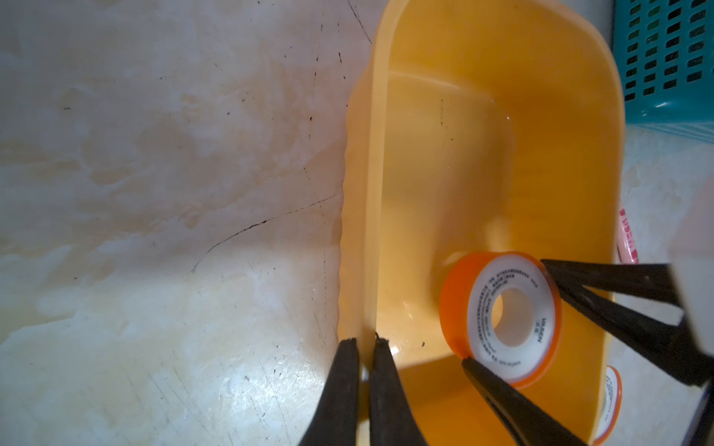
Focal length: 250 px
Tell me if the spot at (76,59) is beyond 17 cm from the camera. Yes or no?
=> No.
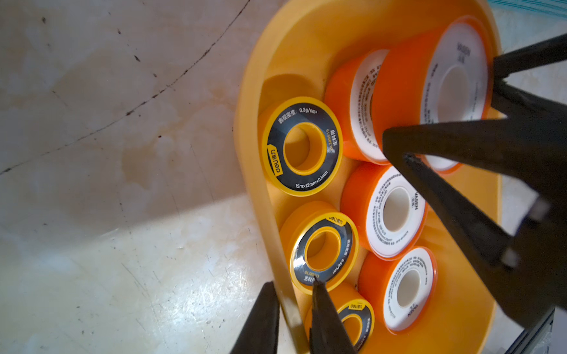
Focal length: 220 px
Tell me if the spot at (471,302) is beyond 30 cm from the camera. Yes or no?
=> No.
